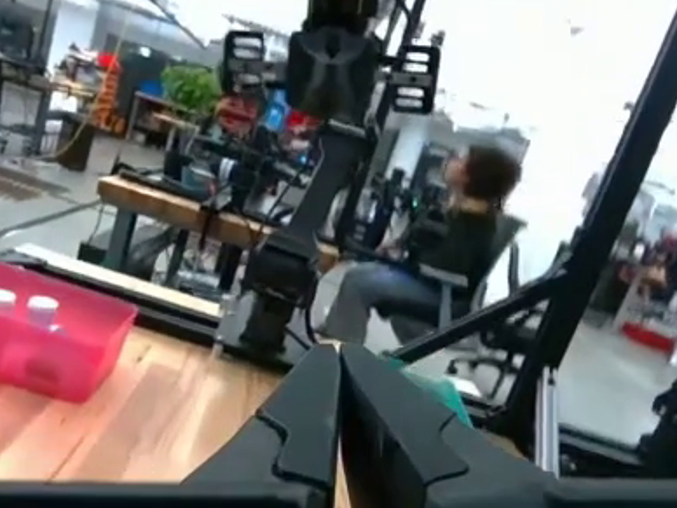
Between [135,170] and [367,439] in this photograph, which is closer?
[367,439]

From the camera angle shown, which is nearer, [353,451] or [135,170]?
[353,451]

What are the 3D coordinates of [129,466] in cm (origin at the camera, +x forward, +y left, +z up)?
(45.2, 17.4, -17.8)

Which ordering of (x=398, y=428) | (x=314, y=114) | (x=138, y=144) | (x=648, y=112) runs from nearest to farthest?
(x=398, y=428) → (x=314, y=114) → (x=648, y=112) → (x=138, y=144)

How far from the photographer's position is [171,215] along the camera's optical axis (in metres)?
1.742

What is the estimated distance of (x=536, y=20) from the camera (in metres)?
4.614

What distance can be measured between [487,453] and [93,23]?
557.6 cm

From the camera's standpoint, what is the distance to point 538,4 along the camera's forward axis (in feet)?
15.054

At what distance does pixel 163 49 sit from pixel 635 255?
4.433m

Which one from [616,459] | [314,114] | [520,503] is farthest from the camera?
[616,459]

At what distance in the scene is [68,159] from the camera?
5.161 m

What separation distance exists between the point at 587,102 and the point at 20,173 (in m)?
4.972

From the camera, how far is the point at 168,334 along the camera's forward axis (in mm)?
733

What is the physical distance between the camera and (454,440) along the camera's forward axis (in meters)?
0.069

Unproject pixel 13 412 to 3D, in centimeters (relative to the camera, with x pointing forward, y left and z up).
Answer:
(46.3, 28.2, -13.8)

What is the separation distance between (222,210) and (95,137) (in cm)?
388.1

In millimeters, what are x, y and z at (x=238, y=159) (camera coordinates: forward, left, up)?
(1830, 329, 305)

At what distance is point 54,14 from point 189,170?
382.5cm

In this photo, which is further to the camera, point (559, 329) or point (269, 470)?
point (559, 329)

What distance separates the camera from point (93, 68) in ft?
15.973

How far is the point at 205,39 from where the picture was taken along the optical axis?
4.872 meters

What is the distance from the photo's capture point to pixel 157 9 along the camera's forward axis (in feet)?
15.705

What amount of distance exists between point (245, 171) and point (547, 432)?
1.354 m
